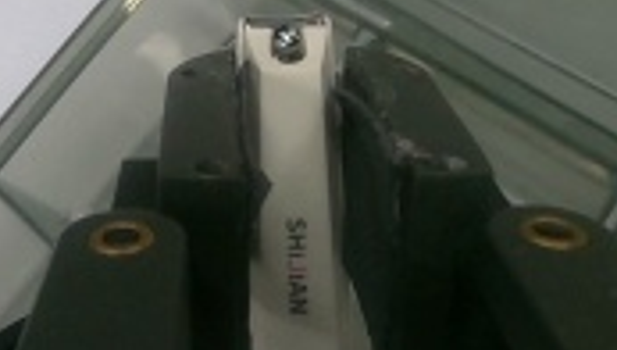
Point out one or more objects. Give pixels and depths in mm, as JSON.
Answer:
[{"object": "white nail clipper", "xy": [290, 244], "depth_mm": 101}]

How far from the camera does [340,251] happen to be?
0.335 feet

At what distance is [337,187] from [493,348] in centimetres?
3.3

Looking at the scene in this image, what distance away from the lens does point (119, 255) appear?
2.80 inches

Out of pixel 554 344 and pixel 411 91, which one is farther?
pixel 411 91

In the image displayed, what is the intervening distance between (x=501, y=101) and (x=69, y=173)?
101 mm

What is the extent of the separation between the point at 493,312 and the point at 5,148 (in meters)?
0.150

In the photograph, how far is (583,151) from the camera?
16.1 centimetres

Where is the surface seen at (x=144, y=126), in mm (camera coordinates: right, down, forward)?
(-40, -12, 183)

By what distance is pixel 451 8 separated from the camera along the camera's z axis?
0.178m

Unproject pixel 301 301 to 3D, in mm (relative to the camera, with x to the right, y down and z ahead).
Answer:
(-1, 16, 99)

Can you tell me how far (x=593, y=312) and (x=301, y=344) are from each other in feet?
0.134

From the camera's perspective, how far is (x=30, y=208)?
0.182m

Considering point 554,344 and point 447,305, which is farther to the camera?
point 447,305

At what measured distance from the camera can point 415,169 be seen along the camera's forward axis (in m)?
0.081

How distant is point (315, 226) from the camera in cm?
10.1

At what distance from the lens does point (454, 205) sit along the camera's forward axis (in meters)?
0.081
